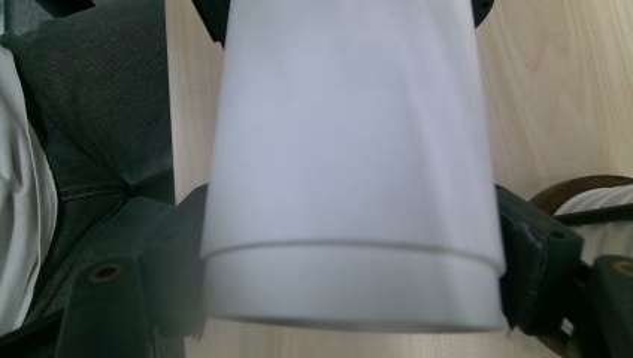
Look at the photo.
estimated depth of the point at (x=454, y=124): 66 mm
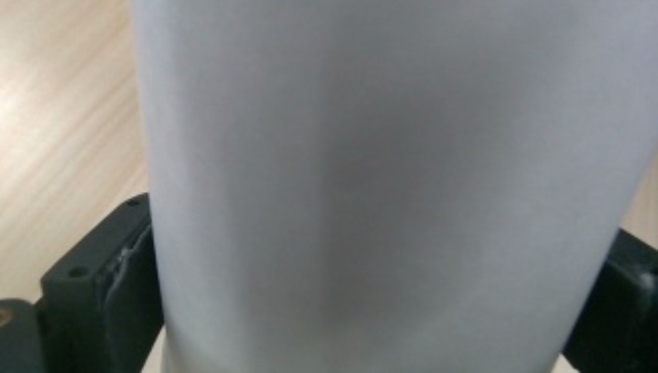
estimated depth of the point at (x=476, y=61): 42 mm
